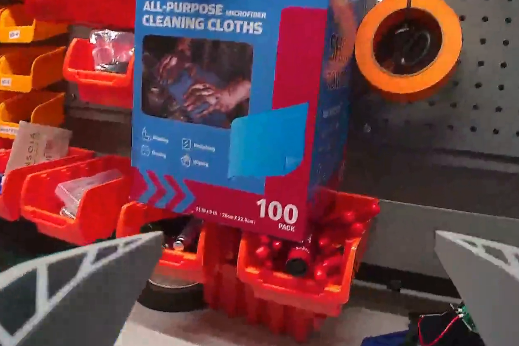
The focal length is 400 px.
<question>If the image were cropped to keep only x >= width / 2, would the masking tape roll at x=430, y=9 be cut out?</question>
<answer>no</answer>
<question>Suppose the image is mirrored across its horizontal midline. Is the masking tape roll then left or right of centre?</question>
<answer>right</answer>
